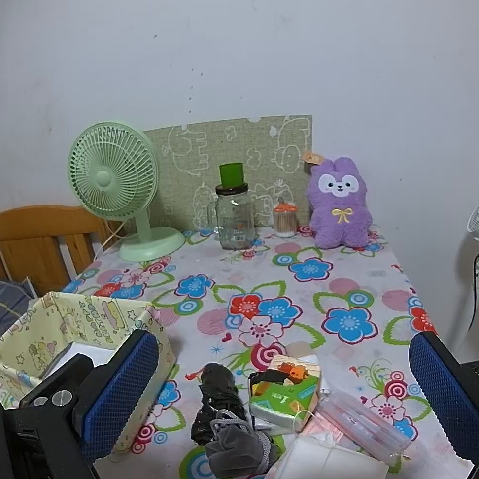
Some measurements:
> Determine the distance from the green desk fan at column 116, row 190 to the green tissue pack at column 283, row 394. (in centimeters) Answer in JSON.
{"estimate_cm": 50.8}
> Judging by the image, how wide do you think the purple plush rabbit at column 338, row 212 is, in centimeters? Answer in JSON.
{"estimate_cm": 12.1}
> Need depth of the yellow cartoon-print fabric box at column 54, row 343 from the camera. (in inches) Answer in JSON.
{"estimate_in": 13.2}
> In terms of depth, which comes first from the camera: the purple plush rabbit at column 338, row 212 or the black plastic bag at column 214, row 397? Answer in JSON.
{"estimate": "black plastic bag"}
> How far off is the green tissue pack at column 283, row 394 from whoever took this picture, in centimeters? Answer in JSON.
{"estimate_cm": 26.3}
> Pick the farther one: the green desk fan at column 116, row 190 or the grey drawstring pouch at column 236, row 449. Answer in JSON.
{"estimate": "green desk fan"}
